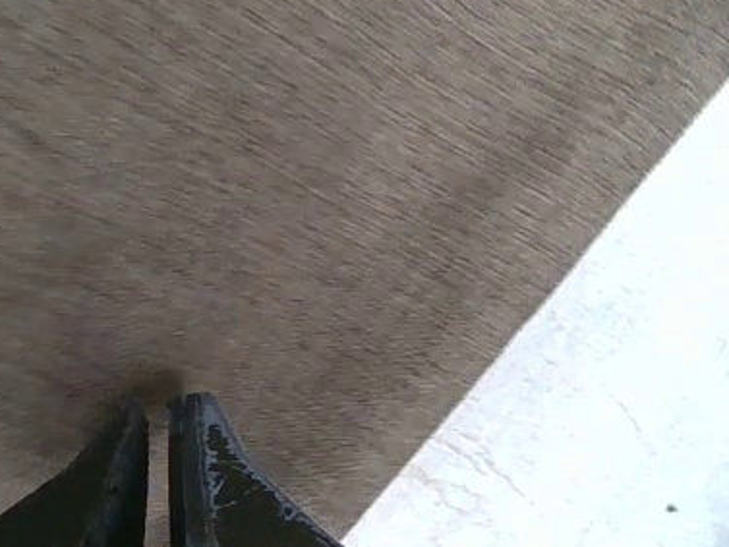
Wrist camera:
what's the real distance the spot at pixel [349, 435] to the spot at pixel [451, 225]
around 4.9 cm

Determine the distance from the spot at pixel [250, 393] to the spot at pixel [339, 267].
around 2.9 cm

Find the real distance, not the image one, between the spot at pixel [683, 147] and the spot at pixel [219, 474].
around 12.2 cm

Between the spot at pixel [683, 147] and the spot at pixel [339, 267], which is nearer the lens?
the spot at pixel [339, 267]

